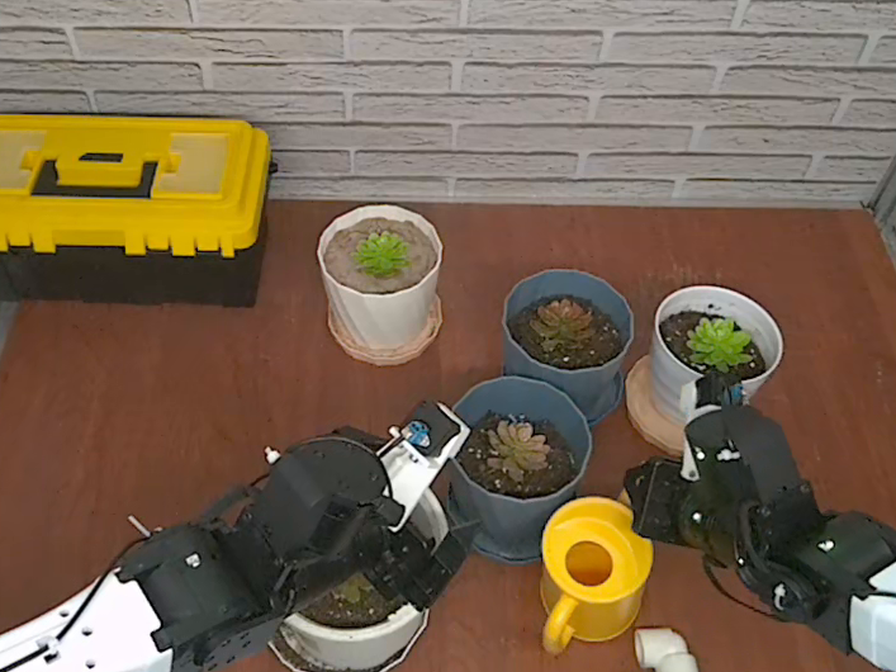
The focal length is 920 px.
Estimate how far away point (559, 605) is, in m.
0.791
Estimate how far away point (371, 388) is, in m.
1.050
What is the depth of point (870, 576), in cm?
57.6
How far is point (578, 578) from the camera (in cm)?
79.1
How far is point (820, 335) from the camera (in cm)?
110.4
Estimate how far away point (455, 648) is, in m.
0.867
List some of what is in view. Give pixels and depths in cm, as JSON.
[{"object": "yellow watering can", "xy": [591, 581], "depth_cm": 78.8}, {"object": "large white pot succulent", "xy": [347, 633], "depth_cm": 73.4}, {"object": "yellow black toolbox", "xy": [171, 212], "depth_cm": 102.4}, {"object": "white pipe elbow fitting", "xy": [677, 668], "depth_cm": 82.6}]
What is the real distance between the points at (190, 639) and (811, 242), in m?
0.984
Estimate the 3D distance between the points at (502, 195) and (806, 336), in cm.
42.6
